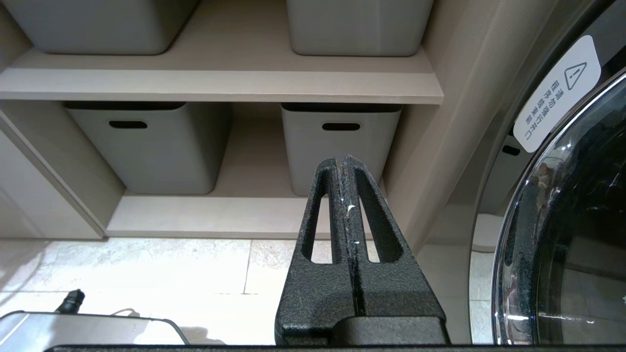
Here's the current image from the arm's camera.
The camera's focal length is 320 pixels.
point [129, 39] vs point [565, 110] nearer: point [565, 110]
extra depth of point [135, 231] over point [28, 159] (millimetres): 225
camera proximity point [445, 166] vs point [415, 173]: point [445, 166]
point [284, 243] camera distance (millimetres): 816
